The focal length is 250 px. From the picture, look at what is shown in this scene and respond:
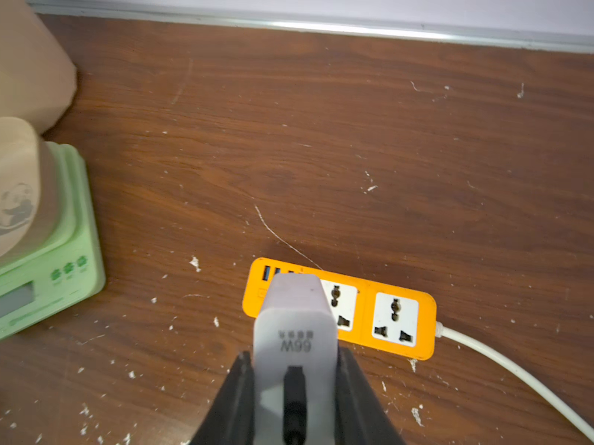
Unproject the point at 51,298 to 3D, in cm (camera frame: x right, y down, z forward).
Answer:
(-25.5, 7.4, 24.6)

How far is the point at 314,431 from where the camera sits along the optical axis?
0.269 ft

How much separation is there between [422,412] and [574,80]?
0.364 meters

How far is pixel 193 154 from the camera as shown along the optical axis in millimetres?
305

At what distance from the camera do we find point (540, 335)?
22.0 cm

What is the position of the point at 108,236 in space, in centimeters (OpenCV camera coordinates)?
(-22.2, 1.5, 28.3)

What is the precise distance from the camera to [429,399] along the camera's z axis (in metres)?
0.214

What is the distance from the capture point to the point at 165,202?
0.289 metres

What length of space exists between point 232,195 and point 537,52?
386 millimetres

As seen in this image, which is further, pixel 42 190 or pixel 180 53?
pixel 180 53

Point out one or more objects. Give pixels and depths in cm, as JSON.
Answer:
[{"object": "orange plastic power strip", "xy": [380, 308], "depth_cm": 20.9}, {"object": "small white cube charger", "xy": [293, 319], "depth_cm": 8.3}, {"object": "grey display", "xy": [9, 301], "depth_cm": 24.9}]

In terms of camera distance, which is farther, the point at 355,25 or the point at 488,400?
the point at 355,25

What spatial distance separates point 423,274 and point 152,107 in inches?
15.07

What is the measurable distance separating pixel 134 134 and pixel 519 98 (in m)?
0.464

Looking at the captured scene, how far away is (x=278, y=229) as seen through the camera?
0.267m

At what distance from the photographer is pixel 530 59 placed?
0.302 meters

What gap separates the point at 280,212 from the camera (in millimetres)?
272

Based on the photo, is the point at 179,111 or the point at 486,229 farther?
the point at 179,111
